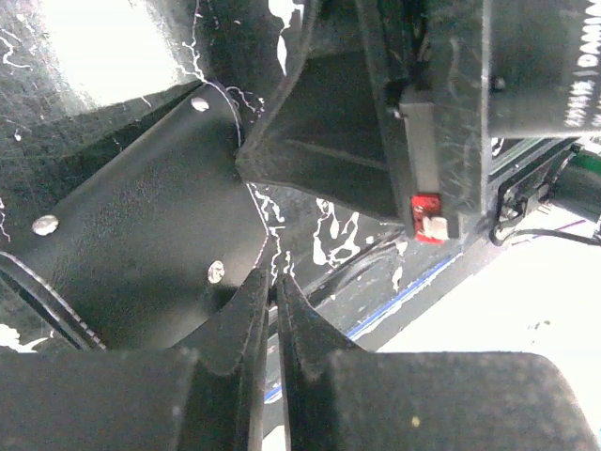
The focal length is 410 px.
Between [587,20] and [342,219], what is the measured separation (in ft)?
0.630

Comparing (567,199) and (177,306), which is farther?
(567,199)

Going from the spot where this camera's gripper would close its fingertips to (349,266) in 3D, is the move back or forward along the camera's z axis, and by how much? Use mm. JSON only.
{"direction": "forward", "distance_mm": 153}

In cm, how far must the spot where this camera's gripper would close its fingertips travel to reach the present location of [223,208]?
3.6

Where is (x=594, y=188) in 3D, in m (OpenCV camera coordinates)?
(0.280, -0.035, 0.399)

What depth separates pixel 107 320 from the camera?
0.398 ft

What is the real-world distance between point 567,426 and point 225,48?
16.5cm

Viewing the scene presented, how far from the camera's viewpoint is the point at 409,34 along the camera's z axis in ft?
0.307

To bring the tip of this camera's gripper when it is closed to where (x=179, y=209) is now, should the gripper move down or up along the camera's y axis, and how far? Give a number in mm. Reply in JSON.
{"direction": "up", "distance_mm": 25}

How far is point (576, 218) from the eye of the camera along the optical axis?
46.6 centimetres

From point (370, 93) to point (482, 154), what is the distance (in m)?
0.041

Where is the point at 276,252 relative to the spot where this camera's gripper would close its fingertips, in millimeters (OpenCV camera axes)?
(-4, -3, 93)

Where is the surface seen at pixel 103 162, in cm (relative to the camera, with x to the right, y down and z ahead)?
(-7.7, -2.5, 15.4)

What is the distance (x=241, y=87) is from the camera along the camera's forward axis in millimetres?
176

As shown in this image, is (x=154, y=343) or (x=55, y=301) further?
(x=154, y=343)

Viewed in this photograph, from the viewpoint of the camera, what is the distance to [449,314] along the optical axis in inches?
18.73

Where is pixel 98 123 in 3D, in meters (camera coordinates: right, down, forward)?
(-0.075, -0.038, 0.146)

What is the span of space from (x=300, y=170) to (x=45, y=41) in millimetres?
96

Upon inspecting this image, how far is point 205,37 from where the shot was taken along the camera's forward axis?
0.509 feet

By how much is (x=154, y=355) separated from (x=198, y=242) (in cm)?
12.3

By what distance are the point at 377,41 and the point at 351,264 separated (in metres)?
0.220

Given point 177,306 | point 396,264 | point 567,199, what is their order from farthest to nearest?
point 567,199
point 396,264
point 177,306

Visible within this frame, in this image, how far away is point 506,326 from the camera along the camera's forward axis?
0.662 metres

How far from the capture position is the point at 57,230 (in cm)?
11.1

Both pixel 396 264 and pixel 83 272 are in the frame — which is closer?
pixel 83 272

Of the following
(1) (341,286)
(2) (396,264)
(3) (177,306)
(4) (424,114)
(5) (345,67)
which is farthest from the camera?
(2) (396,264)

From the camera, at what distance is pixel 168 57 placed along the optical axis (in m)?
0.150
